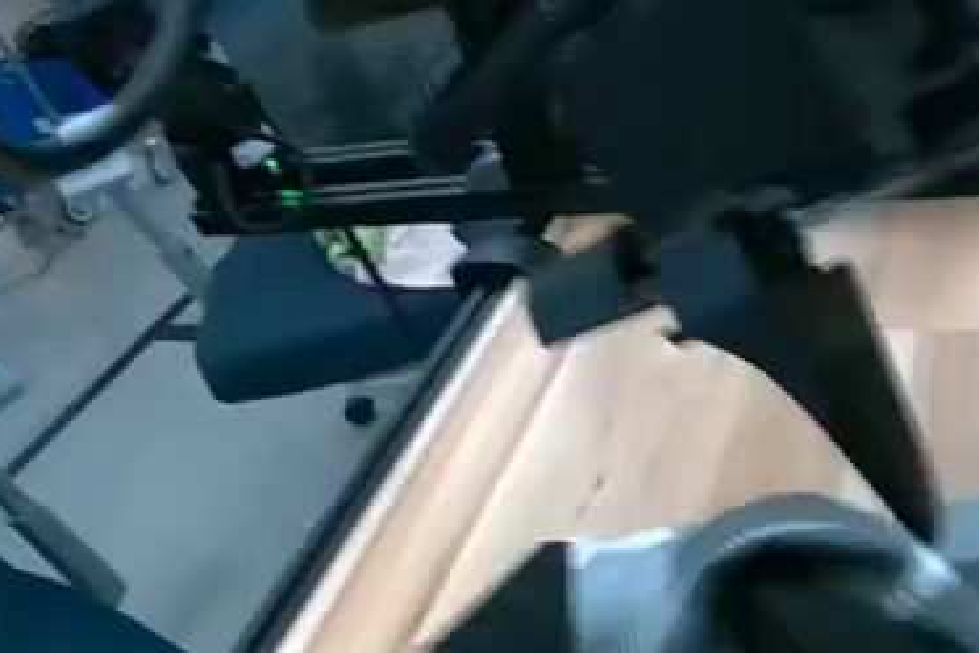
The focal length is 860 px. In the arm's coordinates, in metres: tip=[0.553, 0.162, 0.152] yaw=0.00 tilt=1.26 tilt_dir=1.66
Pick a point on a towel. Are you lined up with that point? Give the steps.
Towel: at (801, 551)
Spot straight below the gripper: below the picture
Error right in the picture ≈ 0.018 m
Error up in the picture ≈ -0.003 m
Picture right, in the arm's axes = (cos(yaw), sin(yaw)) = (cos(0.00), sin(0.00)) = (1.000, 0.000)
Picture up, in the arm's axes = (-sin(yaw), cos(yaw)) = (0.000, 1.000)
Move = error right * picture right + error up * picture up = 0.018 * (1.000, 0.000) + (-0.003) * (0.000, 1.000) = (0.018, -0.003) m
Target = tip + move = (0.553, 0.162) + (0.018, -0.003) = (0.571, 0.159) m
Distance to move = sqrt(0.018^2 + (-0.003)^2) = 0.018 m
Lined up (within 0.02 m)? 0.018 < 0.02, so yes
